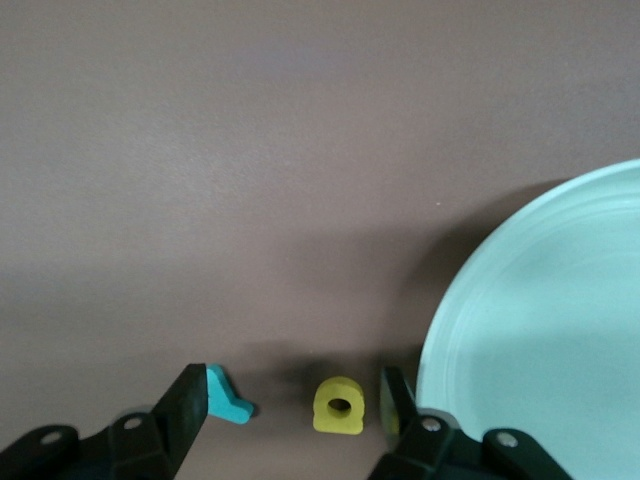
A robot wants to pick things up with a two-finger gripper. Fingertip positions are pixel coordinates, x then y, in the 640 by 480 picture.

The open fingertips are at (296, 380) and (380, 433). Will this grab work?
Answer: No

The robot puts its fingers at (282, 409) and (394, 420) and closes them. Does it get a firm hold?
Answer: Yes

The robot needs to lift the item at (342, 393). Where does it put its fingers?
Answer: [[293, 401], [384, 407]]

